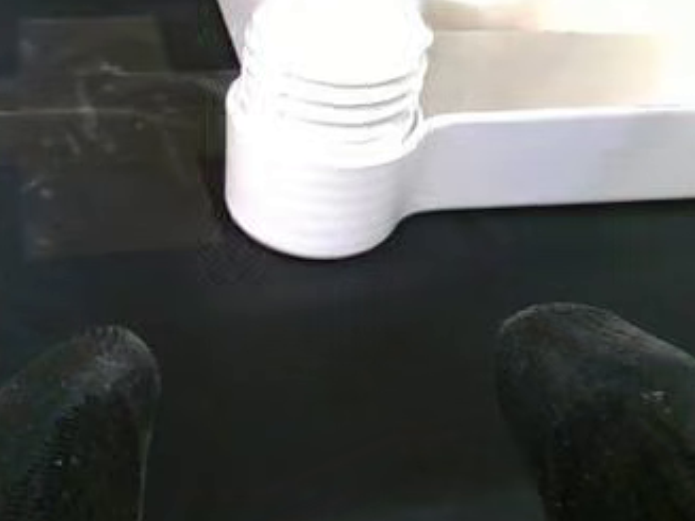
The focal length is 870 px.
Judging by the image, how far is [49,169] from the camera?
0.850 feet

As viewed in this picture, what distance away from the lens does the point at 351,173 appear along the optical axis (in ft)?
0.74

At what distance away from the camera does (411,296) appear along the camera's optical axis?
0.24 m

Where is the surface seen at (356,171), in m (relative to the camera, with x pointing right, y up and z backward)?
(0.002, 0.023, -0.225)

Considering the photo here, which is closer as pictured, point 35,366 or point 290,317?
point 35,366

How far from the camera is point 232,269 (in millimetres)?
239

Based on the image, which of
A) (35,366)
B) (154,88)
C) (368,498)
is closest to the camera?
(35,366)

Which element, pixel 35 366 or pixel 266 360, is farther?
pixel 266 360

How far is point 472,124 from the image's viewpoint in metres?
0.23

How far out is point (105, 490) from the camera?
0.08 metres

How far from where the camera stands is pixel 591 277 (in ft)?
0.84

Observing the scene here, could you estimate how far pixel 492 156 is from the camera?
0.811 feet

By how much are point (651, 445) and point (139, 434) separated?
0.166 feet

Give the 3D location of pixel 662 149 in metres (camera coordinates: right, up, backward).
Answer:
(0.092, 0.033, -0.262)

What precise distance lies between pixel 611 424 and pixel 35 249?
0.19 metres

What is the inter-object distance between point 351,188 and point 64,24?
167mm

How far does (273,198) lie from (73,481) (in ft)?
0.55

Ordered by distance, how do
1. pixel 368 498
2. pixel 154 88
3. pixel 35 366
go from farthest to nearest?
pixel 154 88 → pixel 368 498 → pixel 35 366

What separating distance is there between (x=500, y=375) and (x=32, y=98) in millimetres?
232

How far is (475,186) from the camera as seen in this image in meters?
0.26

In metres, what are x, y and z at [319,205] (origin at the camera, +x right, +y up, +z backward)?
(-0.008, 0.015, -0.231)

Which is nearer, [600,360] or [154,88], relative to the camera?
[600,360]

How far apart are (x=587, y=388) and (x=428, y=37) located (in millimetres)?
146
